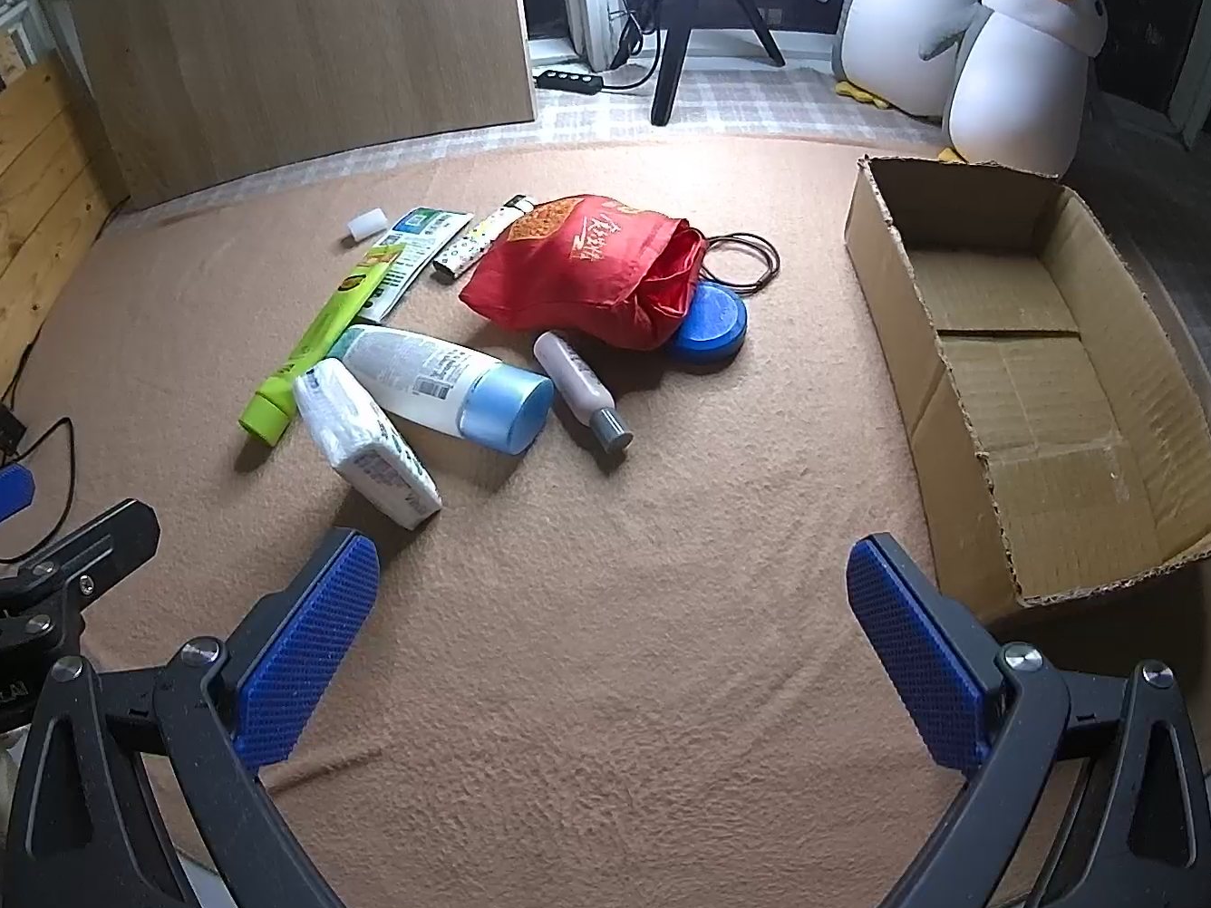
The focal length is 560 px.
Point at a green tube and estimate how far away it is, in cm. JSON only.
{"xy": [267, 417], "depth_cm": 27.2}
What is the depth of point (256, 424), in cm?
26.8
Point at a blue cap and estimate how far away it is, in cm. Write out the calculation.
Pixel: (508, 404)
Opposite edges: (493, 448), (519, 368)
Span in the image = √((519 − 493)² + (448 − 368)²) = 84 px
True span ≈ 4.0 cm
Depth = focal length × true span ÷ span in the image = 560 × 4.0 ÷ 84 = 26.7 cm
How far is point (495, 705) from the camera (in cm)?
20.1
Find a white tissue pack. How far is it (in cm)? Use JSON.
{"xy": [363, 446], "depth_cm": 19.5}
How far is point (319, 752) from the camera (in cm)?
18.4
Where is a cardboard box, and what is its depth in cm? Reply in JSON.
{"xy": [1068, 470], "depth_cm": 22.3}
